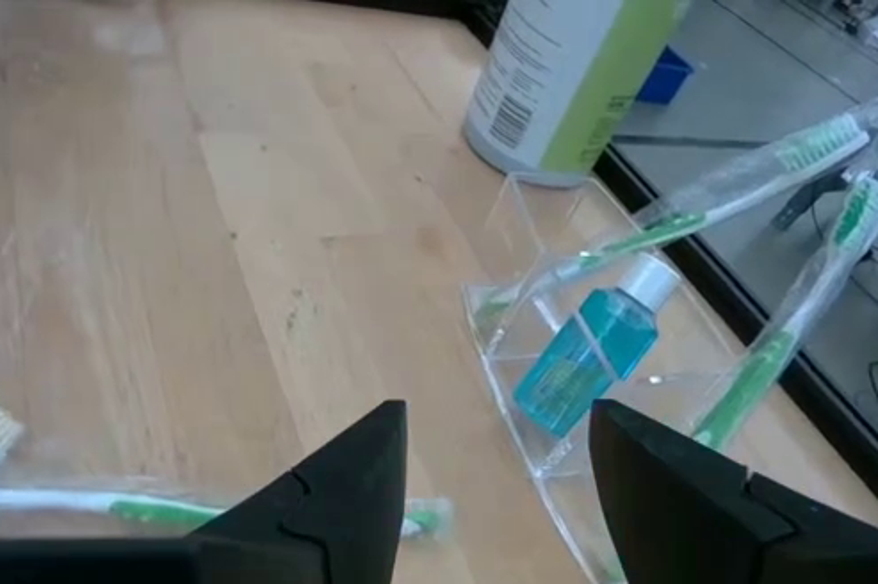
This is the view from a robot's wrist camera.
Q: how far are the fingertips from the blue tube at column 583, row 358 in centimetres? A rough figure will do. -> 16
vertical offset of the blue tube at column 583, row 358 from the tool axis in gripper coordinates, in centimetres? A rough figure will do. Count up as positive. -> -5
